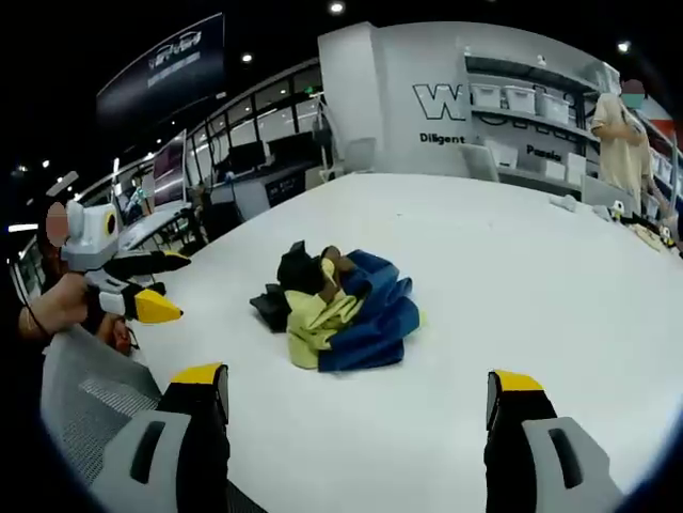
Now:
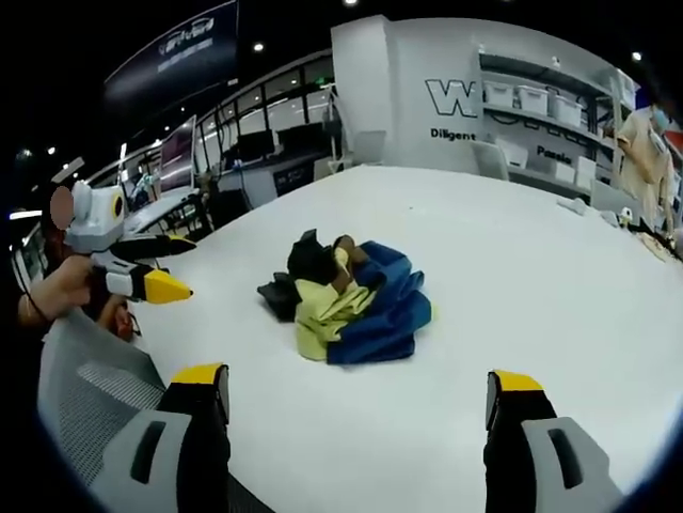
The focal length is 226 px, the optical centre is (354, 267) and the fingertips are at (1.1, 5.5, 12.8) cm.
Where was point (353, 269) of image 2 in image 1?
[341, 279]
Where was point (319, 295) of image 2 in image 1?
[307, 305]
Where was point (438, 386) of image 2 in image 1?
[429, 390]
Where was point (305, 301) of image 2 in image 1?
[295, 312]
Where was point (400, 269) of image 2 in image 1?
[387, 277]
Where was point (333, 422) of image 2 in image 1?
[327, 428]
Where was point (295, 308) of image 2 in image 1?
[286, 318]
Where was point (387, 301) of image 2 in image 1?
[375, 309]
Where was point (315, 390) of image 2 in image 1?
[308, 397]
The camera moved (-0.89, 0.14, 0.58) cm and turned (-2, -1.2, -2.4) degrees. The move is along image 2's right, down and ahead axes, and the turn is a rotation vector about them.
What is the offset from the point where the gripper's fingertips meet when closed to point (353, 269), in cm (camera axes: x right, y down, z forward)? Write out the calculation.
Same point in image 1: (341, 279)
Lens distortion: small
Without the rotation = (341, 279) rotated by (2, 1.2, 2.4) degrees = (345, 271)
Disparity in x = 345 - 353 = -8 px, too small to triangulate
Depth by eye ~ 25.3 cm
Right of the camera = (x - centre x) * depth / focal length = (353 - 354) * 25.3 / 226 = -0.1 cm
Down from the camera = (y - centre y) * depth / focal length = (269 - 267) * 25.3 / 226 = 0.2 cm
Offset = (right, down, depth) - fingertips = (-0.1, 0.2, 25.3) - (1.1, 5.5, 12.8) = (-1.2, -5.3, 12.5) cm
Would closing now pinch that exact spot? no
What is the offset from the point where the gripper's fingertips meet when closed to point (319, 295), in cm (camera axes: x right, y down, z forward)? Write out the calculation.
Same point in image 1: (307, 305)
Lens distortion: small
Without the rotation = (307, 305) rotated by (2, 1.2, 2.4) degrees = (311, 295)
Disparity in x = 311 - 319 = -8 px, too small to triangulate
Depth by eye ~ 20.6 cm
Right of the camera = (x - centre x) * depth / focal length = (319 - 354) * 20.6 / 226 = -3.2 cm
Down from the camera = (y - centre y) * depth / focal length = (295 - 267) * 20.6 / 226 = 2.6 cm
Offset = (right, down, depth) - fingertips = (-3.2, 2.6, 20.6) - (1.1, 5.5, 12.8) = (-4.3, -2.9, 7.8) cm
Would closing now pinch that exact spot? no
